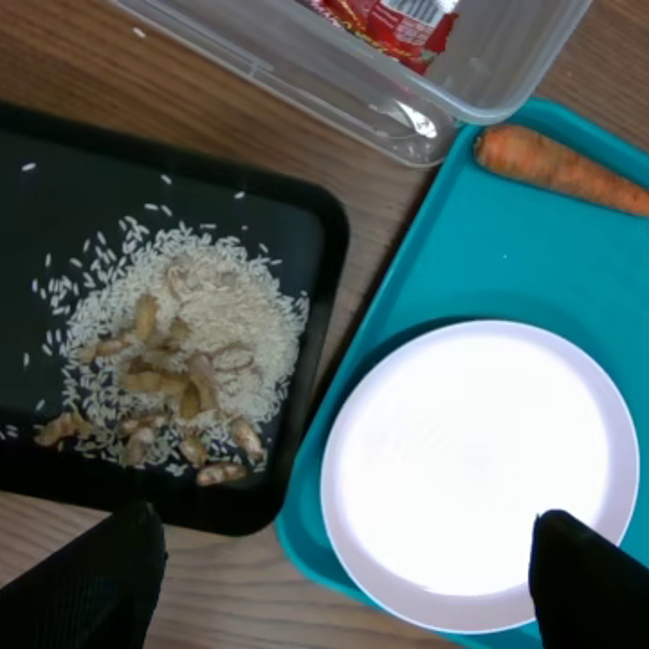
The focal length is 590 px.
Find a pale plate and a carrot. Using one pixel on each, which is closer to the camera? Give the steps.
Pale plate: at (482, 438), depth ≈ 34.6 cm
Carrot: at (525, 155), depth ≈ 30.8 cm
Compare the depths: 30.8 < 34.6
Answer: carrot
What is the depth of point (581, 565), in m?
0.077
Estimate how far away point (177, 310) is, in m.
0.318
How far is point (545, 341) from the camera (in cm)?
33.1
